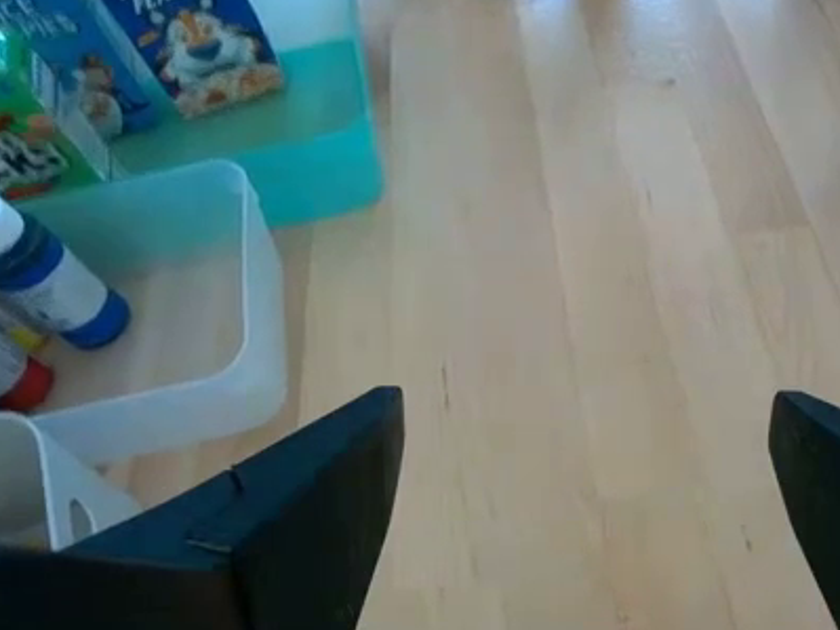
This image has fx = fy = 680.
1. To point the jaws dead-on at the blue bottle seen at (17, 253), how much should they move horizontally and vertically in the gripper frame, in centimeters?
Move the gripper 23.9 cm left and 3.0 cm down.
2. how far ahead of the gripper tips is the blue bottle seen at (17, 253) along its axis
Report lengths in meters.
About 0.197 m along the axis.
